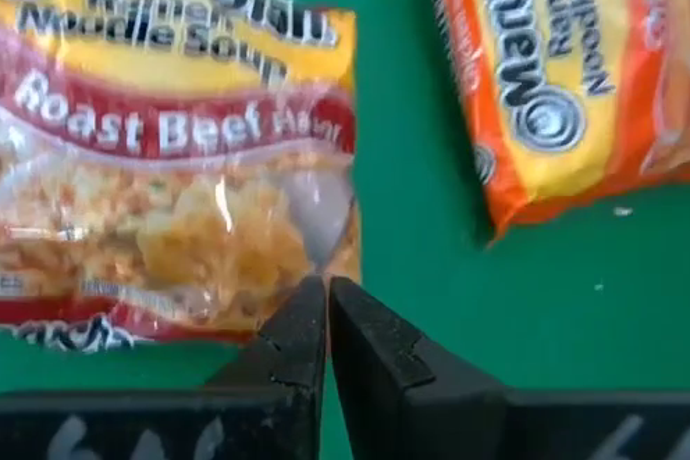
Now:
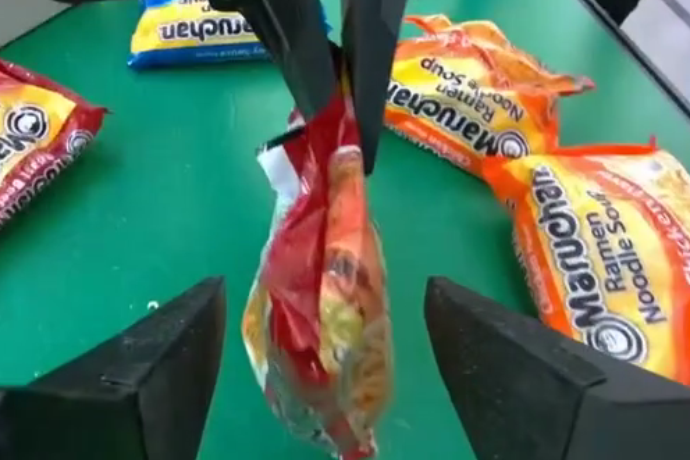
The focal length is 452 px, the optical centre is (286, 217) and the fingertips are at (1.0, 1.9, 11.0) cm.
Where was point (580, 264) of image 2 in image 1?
[521, 20]
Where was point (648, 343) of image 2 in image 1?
[586, 121]
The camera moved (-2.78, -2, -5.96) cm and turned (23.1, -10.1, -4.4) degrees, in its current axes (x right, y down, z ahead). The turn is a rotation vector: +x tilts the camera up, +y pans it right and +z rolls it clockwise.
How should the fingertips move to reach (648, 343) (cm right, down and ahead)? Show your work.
Same point in image 1: (586, 121)
Lens distortion: small
Corrected for the turn = (586, 121) rotated by (-23.1, 10.1, 4.4) degrees = (721, 336)
Parallax in x = 721 - 648 = 73 px
Pixels from centre = 721 - 286 = 435 px
Depth = (focal length * move right - pixels from centre * move ahead) / parallax = (452 * (-2.78) - 435 * (-5.96)) / 73 = (-1256.56 - (-2592.6)) / 73 = 1336.04 / 73 = 18.3 cm
Right of the camera ~ 14.9 cm
Down from the camera ~ 5.2 cm
From the fingertips = (right, down, depth) - fingertips = (14.9, 5.2, 18.3) - (1.0, 1.9, 11.0) = (13.9, 3.3, 7.3) cm
Between the fingers? no
